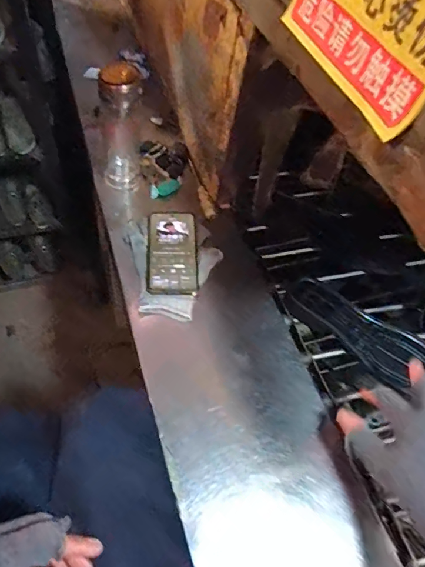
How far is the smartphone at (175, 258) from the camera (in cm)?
68.9
